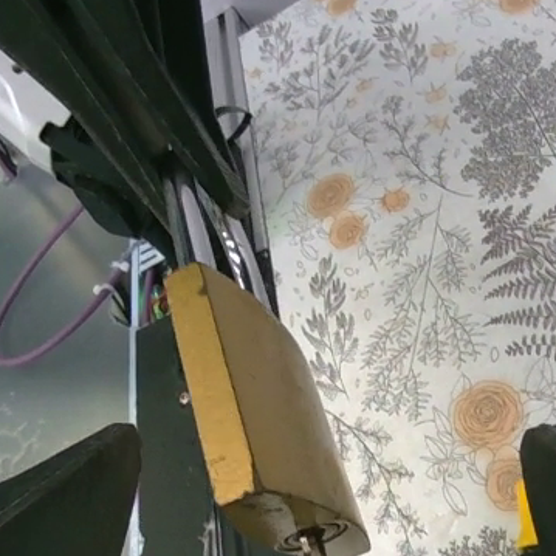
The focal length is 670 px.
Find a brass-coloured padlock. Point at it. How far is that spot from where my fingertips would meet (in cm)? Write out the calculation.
Where the fingertips would meet: at (331, 438), depth ~ 14.9 cm
Brass-coloured padlock: at (281, 483), depth ~ 11.6 cm
Ahead = object depth - fingertip depth = 11.6 - 14.9 = -3.3 cm
Right of the fingertips ~ -0.8 cm
Down from the fingertips ~ 0.4 cm
Straight-line distance = sqrt(ahead**2 + right**2 + down**2) = sqrt((-3.3)**2 + (-0.8)**2 + 0.4**2) = 3.4 cm
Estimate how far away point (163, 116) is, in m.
0.149
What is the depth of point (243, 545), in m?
0.397
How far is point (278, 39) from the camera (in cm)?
61.6
